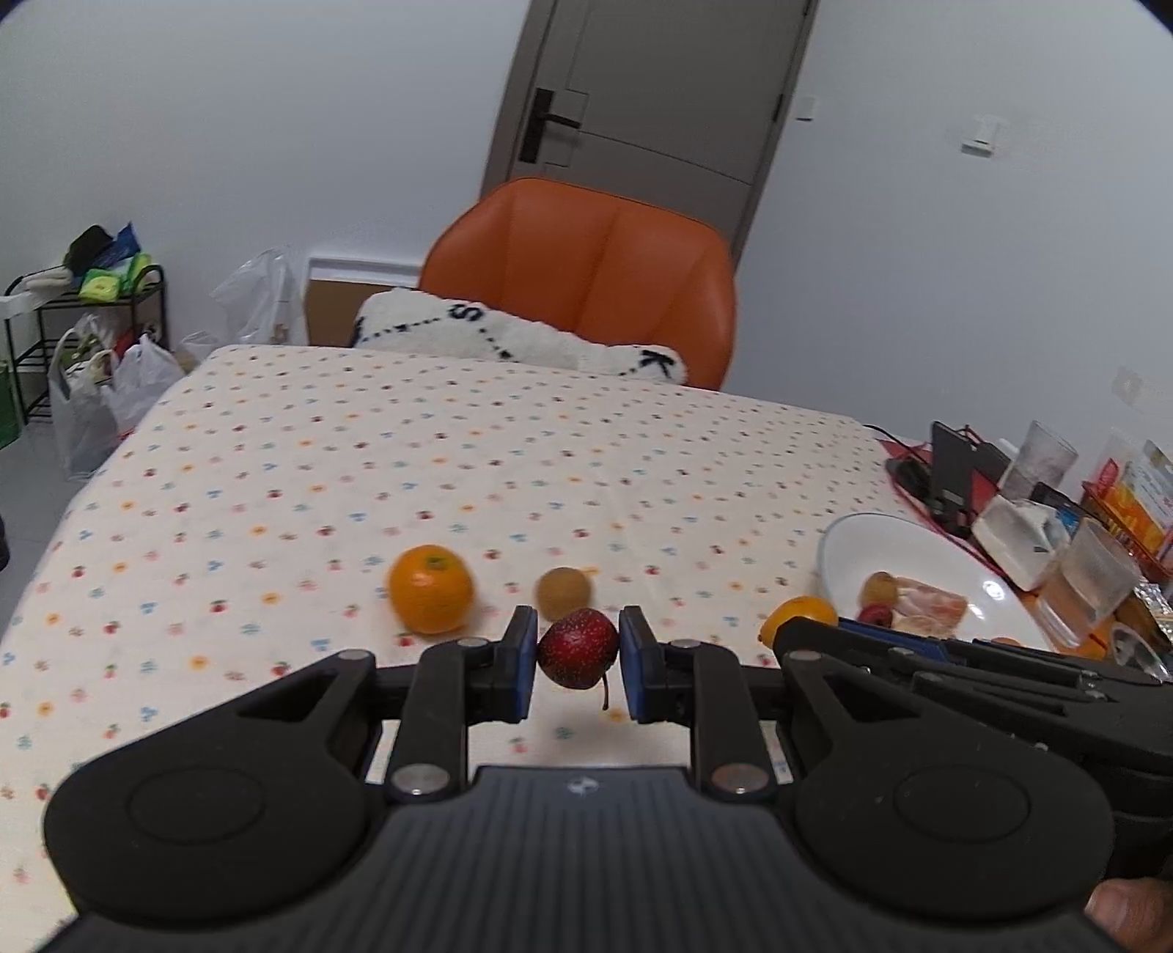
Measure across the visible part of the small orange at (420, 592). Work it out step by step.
True size ≈ 3.6 cm
Edge pixels: (389, 600), (472, 579)
Size in pixels = √((472 − 389)² + (600 − 579)²) = 86 px
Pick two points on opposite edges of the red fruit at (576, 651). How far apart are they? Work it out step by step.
True size ≈ 2.3 cm
Edge pixels: (555, 682), (603, 614)
Size in pixels = √((603 − 555)² + (682 − 614)²) = 83 px
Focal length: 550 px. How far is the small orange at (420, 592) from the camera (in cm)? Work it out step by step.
Depth = focal length × true size / size in pixels = 550 × 3.6 / 86 = 23.0 cm
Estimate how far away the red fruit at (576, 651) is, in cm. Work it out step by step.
Depth = focal length × true size / size in pixels = 550 × 2.3 / 83 = 15.2 cm
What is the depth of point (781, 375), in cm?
149.6
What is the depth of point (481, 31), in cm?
111.7
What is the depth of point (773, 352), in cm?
153.9
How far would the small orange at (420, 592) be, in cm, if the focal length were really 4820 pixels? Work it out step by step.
Depth = focal length × true size / size in pixels = 4820 × 3.6 / 86 = 201.8 cm
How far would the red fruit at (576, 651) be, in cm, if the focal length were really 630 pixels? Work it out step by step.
Depth = focal length × true size / size in pixels = 630 × 2.3 / 83 = 17.5 cm
